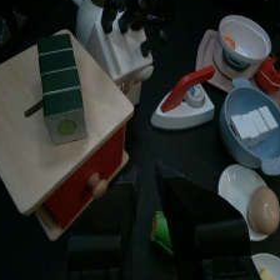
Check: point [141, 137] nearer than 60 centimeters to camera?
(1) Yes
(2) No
(1)
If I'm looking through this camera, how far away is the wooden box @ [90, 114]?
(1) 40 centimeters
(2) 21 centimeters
(2)
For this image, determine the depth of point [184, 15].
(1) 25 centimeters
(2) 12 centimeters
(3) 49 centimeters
(3)
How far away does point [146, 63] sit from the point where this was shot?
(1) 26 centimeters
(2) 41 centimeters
(1)
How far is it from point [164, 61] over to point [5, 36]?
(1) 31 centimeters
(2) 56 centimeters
(1)
